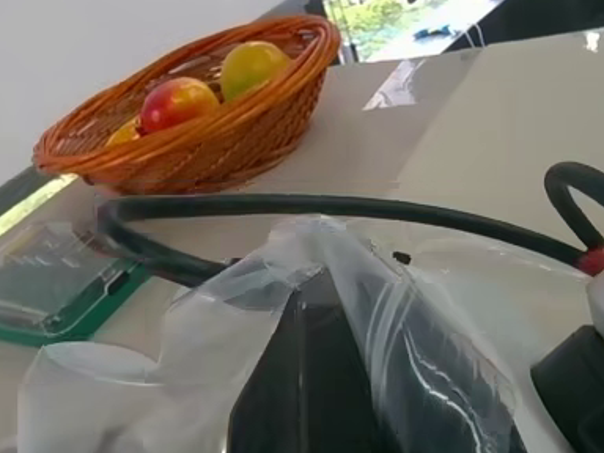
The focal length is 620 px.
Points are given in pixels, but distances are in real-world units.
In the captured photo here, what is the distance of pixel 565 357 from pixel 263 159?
13.50 inches

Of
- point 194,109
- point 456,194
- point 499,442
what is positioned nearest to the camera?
point 499,442

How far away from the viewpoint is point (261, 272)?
10.9 cm

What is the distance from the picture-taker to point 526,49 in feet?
1.627

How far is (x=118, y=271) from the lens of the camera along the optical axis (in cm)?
38.0

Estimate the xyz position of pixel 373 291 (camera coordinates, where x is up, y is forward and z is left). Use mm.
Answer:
(-8, 78, -9)

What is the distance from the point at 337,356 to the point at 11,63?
2.431ft

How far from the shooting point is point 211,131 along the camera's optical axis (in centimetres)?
40.5

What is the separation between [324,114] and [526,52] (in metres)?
0.164

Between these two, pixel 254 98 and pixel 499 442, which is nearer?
pixel 499 442

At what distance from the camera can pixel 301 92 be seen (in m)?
0.447

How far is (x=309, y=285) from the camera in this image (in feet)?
0.269

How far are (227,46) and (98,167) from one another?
0.226 metres

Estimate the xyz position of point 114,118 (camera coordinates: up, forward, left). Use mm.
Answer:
(97, 562, 170)

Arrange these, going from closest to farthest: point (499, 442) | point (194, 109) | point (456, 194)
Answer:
1. point (499, 442)
2. point (456, 194)
3. point (194, 109)

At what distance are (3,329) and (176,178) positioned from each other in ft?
0.491

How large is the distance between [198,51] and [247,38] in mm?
48

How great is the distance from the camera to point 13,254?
0.453 m

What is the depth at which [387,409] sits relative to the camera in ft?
0.211

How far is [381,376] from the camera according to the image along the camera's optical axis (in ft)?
0.219

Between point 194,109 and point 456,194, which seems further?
point 194,109

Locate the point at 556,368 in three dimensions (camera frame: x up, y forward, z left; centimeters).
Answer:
(-3.0, 13.0, -5.4)
